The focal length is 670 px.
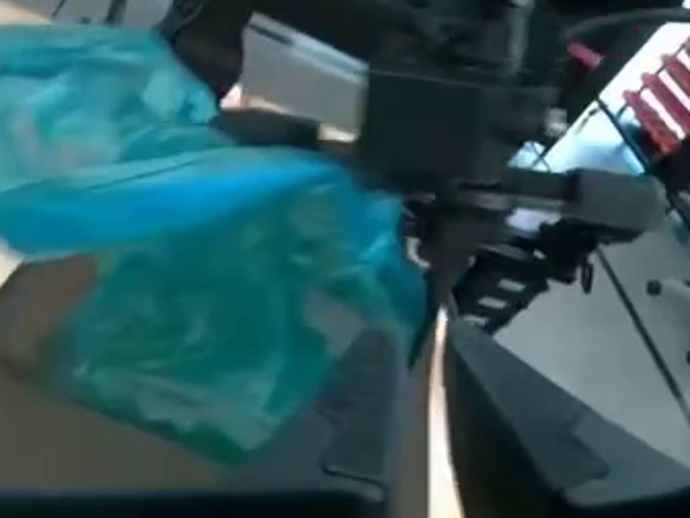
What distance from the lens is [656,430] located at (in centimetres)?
242.2

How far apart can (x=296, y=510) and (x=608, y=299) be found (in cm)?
312.5

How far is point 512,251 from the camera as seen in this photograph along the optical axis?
0.950 metres

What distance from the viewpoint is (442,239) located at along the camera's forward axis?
0.271 metres

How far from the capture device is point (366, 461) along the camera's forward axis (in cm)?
6.2

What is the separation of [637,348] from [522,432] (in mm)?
2984

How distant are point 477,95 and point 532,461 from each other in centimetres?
16.9

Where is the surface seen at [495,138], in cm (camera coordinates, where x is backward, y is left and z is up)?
(-22.3, -5.1, 4.1)

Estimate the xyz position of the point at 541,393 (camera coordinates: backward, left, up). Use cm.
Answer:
(-7.7, -2.3, -1.6)

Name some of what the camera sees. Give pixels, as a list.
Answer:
- teal-blue bag (126,210)

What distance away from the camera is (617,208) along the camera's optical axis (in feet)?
0.904

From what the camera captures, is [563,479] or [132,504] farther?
[563,479]

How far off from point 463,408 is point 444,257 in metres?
0.188

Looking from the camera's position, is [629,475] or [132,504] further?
[629,475]

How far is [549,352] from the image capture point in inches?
94.10

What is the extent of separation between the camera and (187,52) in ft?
1.994

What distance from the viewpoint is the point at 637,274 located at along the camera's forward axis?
3.196 meters
